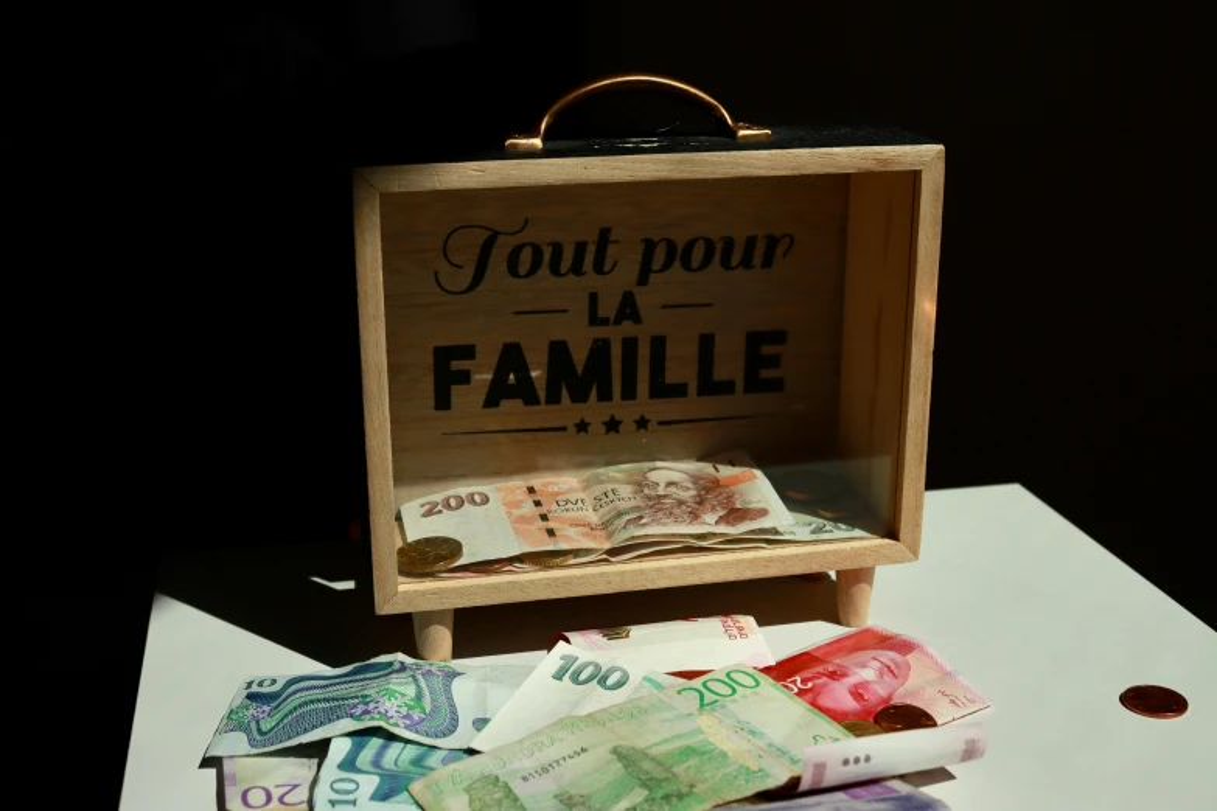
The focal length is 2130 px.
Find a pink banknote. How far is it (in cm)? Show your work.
Location: (875, 678)
Edge pixels: (760, 668), (987, 699)
Span in the image = sqrt((987 - 760)**2 + (699 - 668)**2) = 229 px
True span ~ 7.5 cm
Depth = focal length * true span / span in the image = 2130 * 7.5 / 229 = 69.8 cm
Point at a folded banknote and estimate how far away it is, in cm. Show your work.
Location: (597, 508)
Edge pixels: (404, 524), (777, 496)
Span in the image = sqrt((777 - 404)**2 + (524 - 496)**2) = 374 px
True span ~ 13.0 cm
Depth = focal length * true span / span in the image = 2130 * 13.0 / 374 = 74.0 cm
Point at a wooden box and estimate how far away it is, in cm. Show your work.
Location: (675, 327)
Edge pixels: (362, 373), (931, 299)
Span in the image = sqrt((931 - 362)**2 + (373 - 299)**2) = 574 px
True span ~ 20.1 cm
Depth = focal length * true span / span in the image = 2130 * 20.1 / 574 = 74.6 cm
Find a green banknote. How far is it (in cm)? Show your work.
Location: (366, 704)
Edge pixels: (219, 723), (527, 676)
Span in the image = sqrt((527 - 219)**2 + (723 - 676)**2) = 312 px
True span ~ 9.9 cm
Depth = focal length * true span / span in the image = 2130 * 9.9 / 312 = 67.6 cm
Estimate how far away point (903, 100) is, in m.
0.868
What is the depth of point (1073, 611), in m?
0.759
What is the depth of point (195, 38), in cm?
79.2
